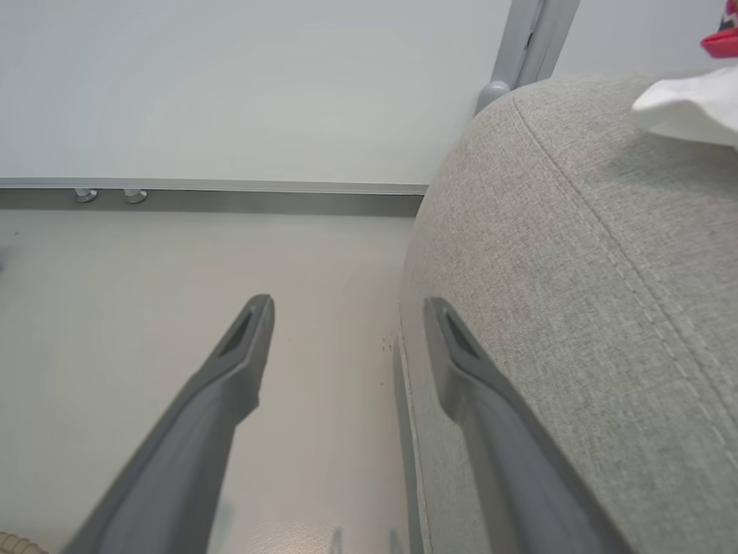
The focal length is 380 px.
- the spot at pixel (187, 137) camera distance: 52.3 centimeters
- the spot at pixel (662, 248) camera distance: 14.1 centimeters
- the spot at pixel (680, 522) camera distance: 10.1 centimeters
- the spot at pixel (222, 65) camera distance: 45.8 centimeters
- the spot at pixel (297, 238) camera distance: 60.7 centimeters
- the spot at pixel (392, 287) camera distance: 55.3 centimeters
